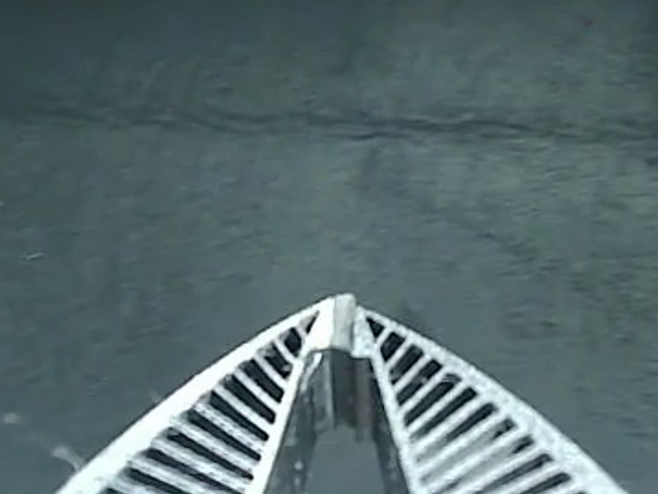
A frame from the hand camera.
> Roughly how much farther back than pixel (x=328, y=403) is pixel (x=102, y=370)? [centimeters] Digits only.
20.2
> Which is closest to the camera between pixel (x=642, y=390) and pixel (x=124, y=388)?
pixel (x=642, y=390)
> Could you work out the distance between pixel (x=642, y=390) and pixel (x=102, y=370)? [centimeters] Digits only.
19.5
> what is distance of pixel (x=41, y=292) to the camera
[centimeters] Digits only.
35.4
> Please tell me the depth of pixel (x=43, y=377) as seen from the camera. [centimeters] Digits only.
33.3
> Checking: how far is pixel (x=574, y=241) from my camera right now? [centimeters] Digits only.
30.0
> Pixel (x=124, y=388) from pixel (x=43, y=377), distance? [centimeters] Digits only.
3.5
